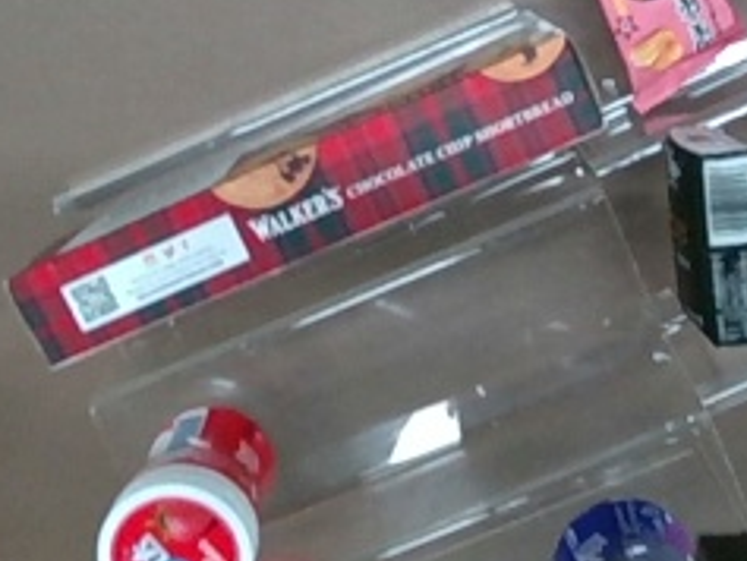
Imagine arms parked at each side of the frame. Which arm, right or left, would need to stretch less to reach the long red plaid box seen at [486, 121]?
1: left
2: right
2

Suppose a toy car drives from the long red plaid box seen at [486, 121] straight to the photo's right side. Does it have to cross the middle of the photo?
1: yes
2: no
2

